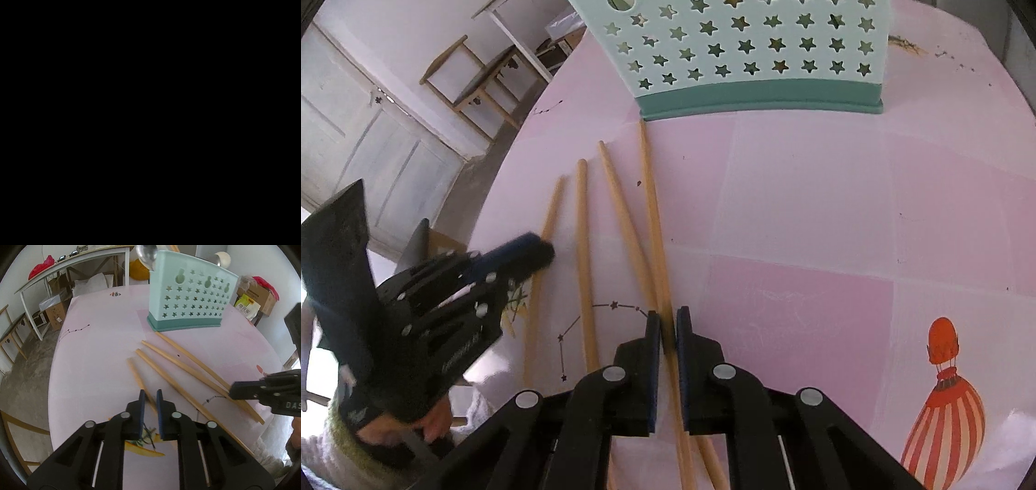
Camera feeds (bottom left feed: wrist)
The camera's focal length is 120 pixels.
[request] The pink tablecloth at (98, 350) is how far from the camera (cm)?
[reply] 16.9 cm from the camera.
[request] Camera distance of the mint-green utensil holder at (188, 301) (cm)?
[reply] Somewhere near 17.0 cm.
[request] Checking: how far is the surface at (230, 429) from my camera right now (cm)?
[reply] The camera is 10.5 cm from the surface at (230, 429).
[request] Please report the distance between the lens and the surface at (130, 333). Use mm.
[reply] Approximately 197 mm.
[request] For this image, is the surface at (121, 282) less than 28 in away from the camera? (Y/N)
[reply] N
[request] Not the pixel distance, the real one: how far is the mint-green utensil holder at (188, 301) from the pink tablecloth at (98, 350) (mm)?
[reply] Looks like 171 mm.
